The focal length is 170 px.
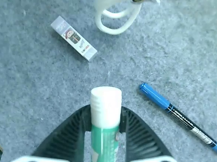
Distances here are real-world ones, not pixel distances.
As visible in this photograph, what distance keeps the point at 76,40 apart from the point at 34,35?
2.26 inches

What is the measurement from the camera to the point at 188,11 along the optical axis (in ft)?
0.687

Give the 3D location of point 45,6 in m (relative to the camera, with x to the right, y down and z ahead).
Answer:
(-0.077, -0.093, 0.207)

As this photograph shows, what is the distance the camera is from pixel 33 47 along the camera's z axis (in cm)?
20.6

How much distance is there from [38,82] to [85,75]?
0.057 m

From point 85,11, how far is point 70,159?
17.8 centimetres

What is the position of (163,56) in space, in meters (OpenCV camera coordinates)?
(0.069, -0.031, 0.206)

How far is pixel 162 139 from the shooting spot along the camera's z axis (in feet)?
0.675

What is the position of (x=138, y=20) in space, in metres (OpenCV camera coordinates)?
(0.038, -0.077, 0.207)

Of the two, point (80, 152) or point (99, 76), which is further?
point (99, 76)

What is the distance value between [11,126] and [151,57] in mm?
191

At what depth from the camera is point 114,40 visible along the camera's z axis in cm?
20.7

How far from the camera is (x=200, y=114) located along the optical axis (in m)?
0.206

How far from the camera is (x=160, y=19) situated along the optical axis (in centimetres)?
20.8

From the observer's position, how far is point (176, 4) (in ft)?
0.687

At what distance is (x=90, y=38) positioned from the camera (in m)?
0.207

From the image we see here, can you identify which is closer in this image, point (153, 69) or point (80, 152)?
point (80, 152)

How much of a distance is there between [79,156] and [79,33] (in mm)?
157

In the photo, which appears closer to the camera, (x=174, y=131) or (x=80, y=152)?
(x=80, y=152)

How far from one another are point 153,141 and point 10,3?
0.228 m

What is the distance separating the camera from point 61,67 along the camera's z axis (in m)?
0.206
